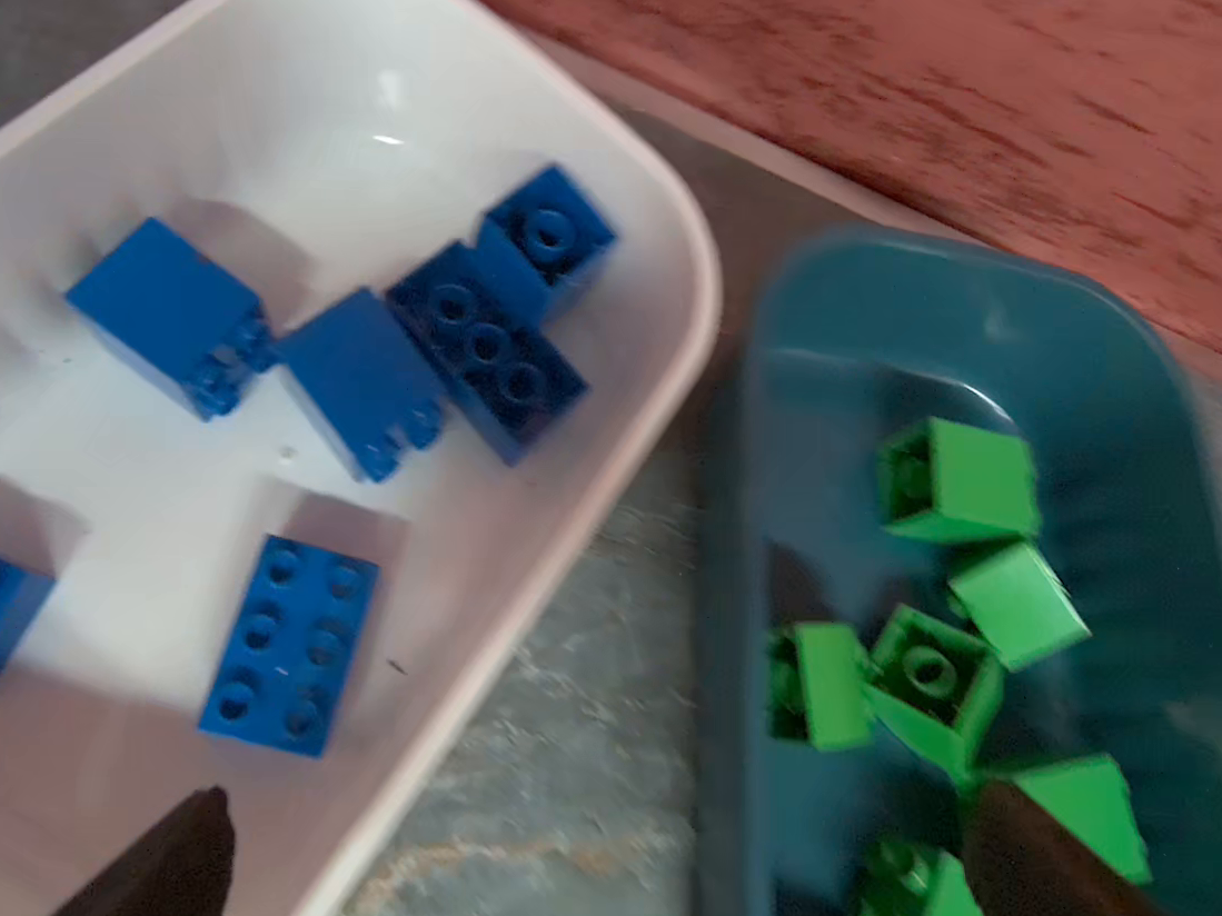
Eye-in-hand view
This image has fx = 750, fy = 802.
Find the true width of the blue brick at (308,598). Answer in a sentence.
I'd estimate 3.1cm.
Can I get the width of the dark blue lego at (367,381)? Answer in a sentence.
I'd say 3.2cm.
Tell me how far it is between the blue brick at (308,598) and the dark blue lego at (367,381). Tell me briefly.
Close to 5.7cm.
